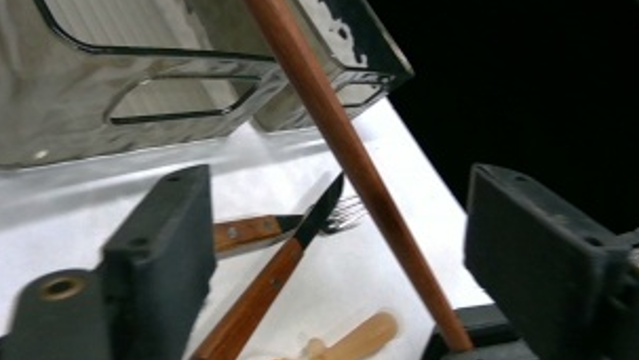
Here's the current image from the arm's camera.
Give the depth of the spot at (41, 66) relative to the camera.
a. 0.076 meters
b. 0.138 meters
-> b
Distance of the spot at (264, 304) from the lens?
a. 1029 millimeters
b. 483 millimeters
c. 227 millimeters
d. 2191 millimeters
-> c
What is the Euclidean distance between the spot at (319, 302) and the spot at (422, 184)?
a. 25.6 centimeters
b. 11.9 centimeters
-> a
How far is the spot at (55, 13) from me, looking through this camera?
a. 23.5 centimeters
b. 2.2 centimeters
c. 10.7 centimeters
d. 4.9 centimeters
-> a
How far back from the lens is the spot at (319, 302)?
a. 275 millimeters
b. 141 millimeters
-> a
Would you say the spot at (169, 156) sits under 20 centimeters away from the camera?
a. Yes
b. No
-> b
